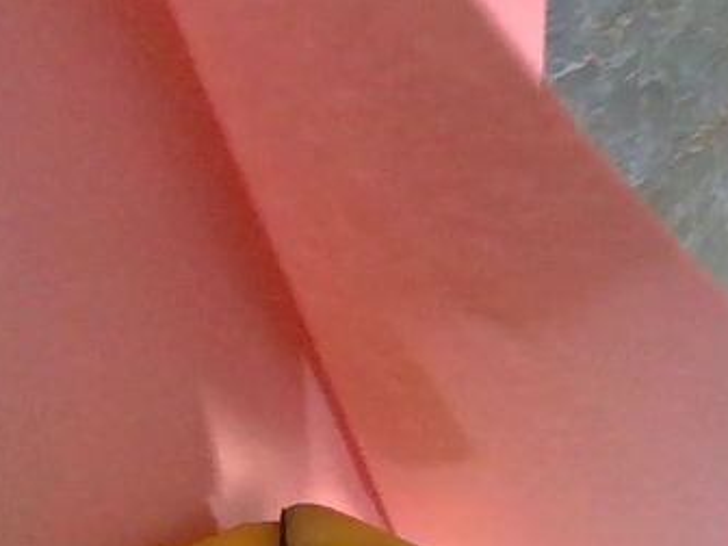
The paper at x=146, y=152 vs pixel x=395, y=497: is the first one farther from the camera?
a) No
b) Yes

a

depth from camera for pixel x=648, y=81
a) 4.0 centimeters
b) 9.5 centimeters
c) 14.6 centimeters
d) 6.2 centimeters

c

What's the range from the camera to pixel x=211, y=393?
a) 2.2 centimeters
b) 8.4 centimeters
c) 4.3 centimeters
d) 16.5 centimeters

b

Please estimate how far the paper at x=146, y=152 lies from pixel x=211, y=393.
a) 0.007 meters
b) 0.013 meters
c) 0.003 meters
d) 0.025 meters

d

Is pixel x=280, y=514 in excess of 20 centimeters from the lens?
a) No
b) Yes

a

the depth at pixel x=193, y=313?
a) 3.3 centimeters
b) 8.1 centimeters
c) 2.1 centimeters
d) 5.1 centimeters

b

